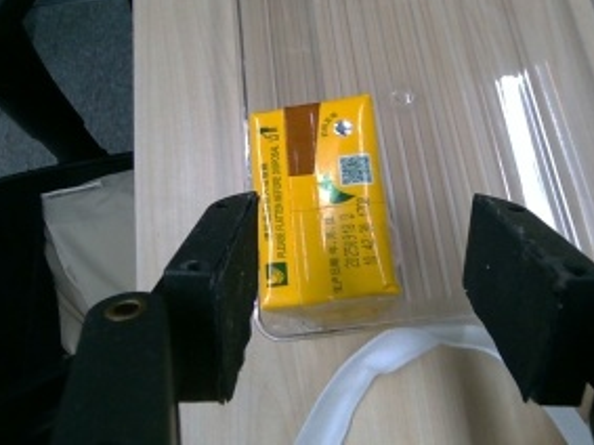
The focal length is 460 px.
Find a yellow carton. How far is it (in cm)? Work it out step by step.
Pixel: (326, 261)
Edges: (304, 105), (330, 300)
Apparent size = √((330 - 304)² + (300 - 105)²) = 197 px
True size ≈ 6.1 cm
Depth = focal length × true size / apparent size = 460 × 6.1 / 197 = 14.2 cm
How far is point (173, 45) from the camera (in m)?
0.298
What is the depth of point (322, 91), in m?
0.277
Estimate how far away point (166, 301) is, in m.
0.069
